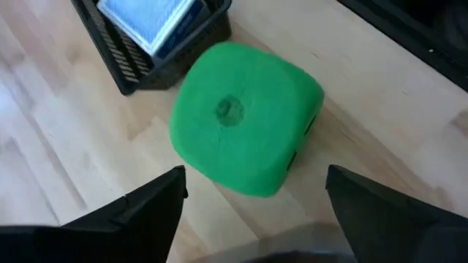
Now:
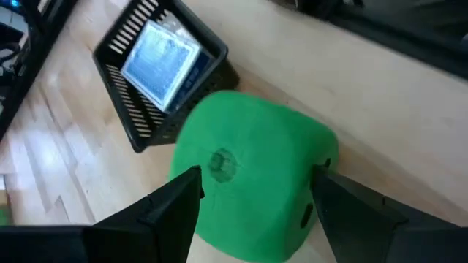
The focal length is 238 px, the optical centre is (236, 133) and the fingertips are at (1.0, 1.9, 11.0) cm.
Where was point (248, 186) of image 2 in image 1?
[253, 131]
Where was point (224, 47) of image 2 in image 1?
out of view
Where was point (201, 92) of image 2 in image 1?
[197, 40]
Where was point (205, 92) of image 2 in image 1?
[200, 40]
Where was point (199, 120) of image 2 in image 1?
[207, 66]
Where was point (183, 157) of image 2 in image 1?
[189, 101]
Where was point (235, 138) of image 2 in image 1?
[244, 87]
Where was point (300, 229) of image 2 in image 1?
[286, 171]
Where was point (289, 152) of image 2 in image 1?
[294, 103]
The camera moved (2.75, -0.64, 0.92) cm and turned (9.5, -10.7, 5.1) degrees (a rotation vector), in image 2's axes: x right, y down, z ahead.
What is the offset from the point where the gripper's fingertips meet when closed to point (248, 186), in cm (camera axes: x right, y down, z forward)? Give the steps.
Same point in image 1: (253, 131)
Lens distortion: small
Without the rotation = (253, 131) rotated by (-9.5, 10.7, -5.1) degrees = (301, 168)
Parallax in x = 301 - 248 = 53 px
Pixels from centre = 301 - 236 = 65 px
Depth = (focal length × move right - pixels from centre × move ahead) / parallax = (238 × 2.75 - 65 × 0.92) / 53 = (654.5 - 59.8) / 53 = 594.7 / 53 = 11.2 cm
Right of the camera = (x - centre x) × depth / focal length = (248 - 236) × 11.2 / 238 = 0.6 cm
Down from the camera = (y - centre y) × depth / focal length = (186 - 133) × 11.2 / 238 = 2.5 cm
Offset = (right, down, depth) - fingertips = (0.6, 2.5, 11.2) - (1.0, 1.9, 11.0) = (-0.4, 0.6, 0.2) cm
Between the fingers? yes
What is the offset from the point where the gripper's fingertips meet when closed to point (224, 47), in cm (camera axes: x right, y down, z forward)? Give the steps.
Same point in image 1: out of view, so can't triangulate
Depth ≈ 16.7 cm
Right of the camera = (x - centre x) × depth / focal length = (224 - 236) × 16.7 / 238 = -0.8 cm
Down from the camera = (y - centre y) × depth / focal length = (47 - 133) × 16.7 / 238 = -6.0 cm
Offset = (right, down, depth) - fingertips = (-0.8, -6.0, 16.7) - (1.0, 1.9, 11.0) = (-1.8, -7.9, 5.7) cm
Between the fingers? no
